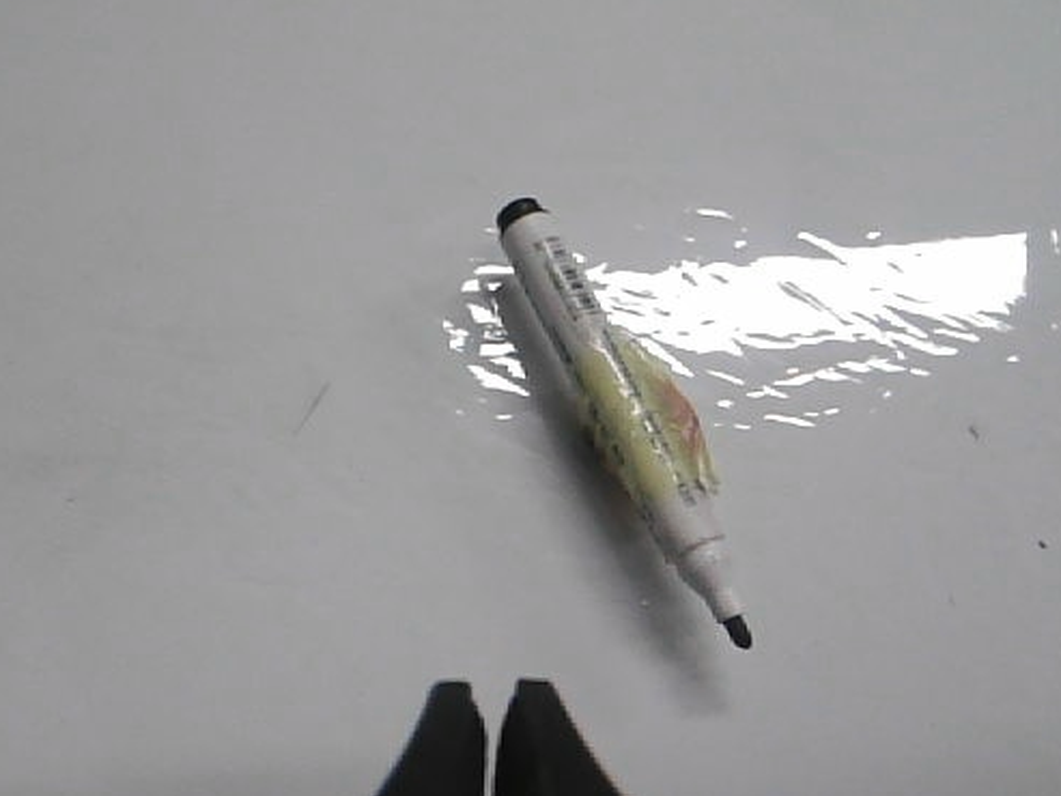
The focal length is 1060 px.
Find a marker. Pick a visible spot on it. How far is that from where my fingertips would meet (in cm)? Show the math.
Where the fingertips would meet: pixel (488, 757), depth ~ 11.6 cm
Marker: pixel (635, 411), depth ~ 26.3 cm
Forward = object depth - fingertip depth = 26.3 - 11.6 = 14.7 cm
Right of the fingertips ~ 3.6 cm
Down from the fingertips ~ -4.4 cm
Straight-line distance = sqrt(forward**2 + right**2 + down**2) = sqrt(14.7**2 + 3.6**2 + (-4.4)**2) = 15.8 cm
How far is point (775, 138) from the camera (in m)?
0.325
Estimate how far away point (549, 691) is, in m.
0.108
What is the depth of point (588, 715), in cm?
25.8
